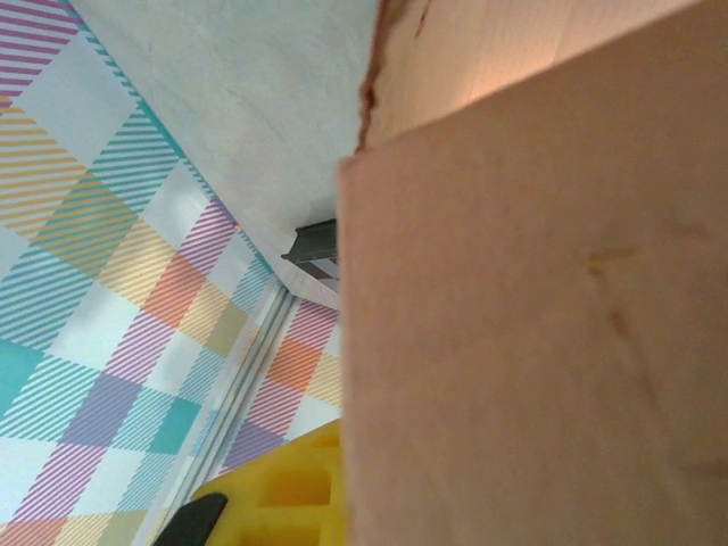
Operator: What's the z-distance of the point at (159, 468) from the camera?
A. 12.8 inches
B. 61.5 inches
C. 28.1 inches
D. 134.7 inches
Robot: C.
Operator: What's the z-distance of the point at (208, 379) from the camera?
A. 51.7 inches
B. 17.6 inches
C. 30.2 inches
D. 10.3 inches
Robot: C.
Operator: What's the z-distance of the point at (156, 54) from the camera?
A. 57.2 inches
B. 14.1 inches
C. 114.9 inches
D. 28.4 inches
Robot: B.
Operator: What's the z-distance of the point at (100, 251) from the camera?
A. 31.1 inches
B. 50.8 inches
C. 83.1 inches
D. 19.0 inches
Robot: D.
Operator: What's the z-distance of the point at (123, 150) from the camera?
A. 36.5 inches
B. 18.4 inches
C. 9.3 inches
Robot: B.
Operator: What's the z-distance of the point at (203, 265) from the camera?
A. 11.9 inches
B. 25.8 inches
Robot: B.
